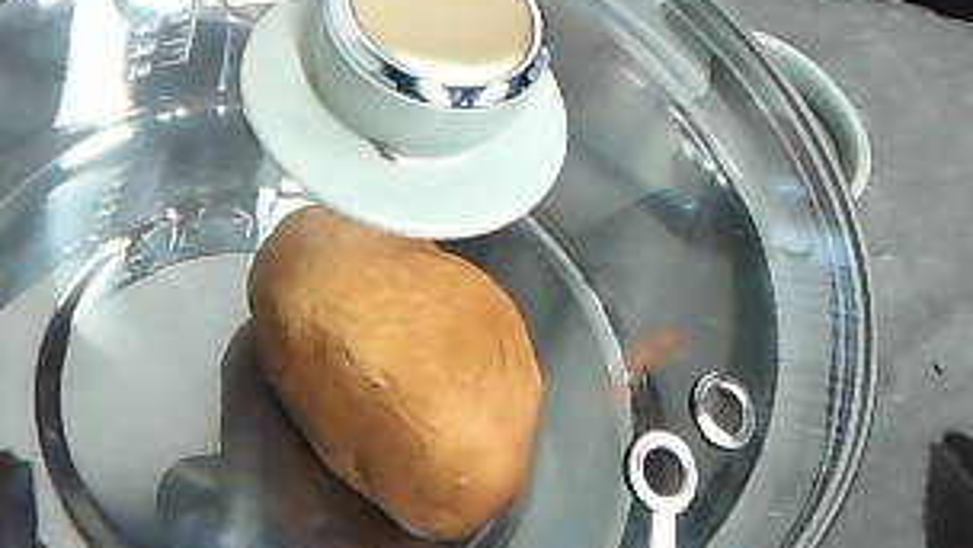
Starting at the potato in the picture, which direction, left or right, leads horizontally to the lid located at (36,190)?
left
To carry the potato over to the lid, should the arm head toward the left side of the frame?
yes
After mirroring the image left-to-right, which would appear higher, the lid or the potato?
the lid
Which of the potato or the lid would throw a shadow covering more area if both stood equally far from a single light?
the lid
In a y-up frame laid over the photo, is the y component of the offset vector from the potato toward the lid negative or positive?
positive
